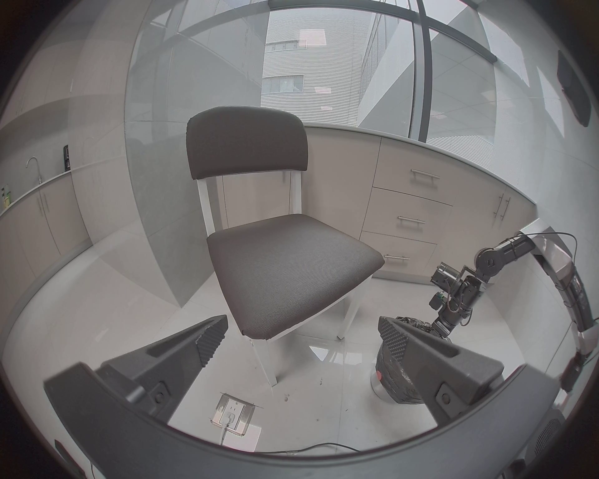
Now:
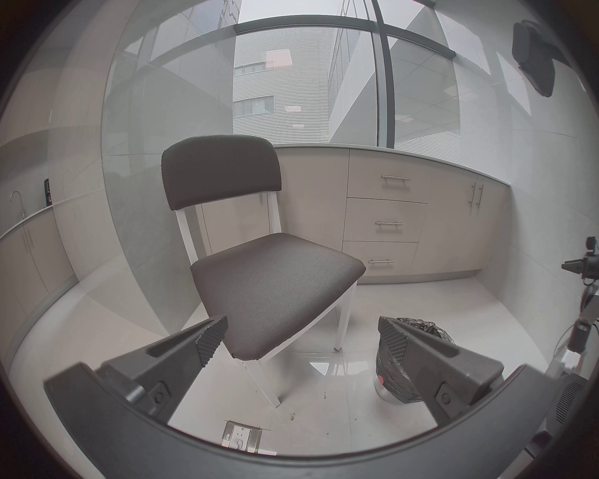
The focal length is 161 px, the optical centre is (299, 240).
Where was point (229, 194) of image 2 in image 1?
[253, 169]
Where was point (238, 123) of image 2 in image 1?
[265, 100]
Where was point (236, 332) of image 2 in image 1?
[248, 309]
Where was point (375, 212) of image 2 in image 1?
[398, 206]
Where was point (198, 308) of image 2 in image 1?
[210, 278]
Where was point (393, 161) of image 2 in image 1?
[424, 156]
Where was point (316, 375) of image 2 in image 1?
[315, 360]
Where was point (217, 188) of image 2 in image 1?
[242, 161]
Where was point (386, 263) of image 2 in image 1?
[401, 260]
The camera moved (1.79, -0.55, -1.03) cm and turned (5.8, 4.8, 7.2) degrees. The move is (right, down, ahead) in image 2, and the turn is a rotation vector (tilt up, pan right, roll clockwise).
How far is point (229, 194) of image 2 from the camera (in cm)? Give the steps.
Same point in image 1: (253, 169)
Lens distortion: small
Corrected for the turn = (253, 169) rotated by (-5.8, -4.8, -7.2) degrees = (232, 193)
Shift in x = 232 − 229 = 3 px, too small to triangulate
Depth by eye ≈ 47.5 cm
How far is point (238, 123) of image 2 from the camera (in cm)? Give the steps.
Same point in image 1: (265, 100)
Lens distortion: too large to triangulate
Depth by eye ≈ 107.8 cm
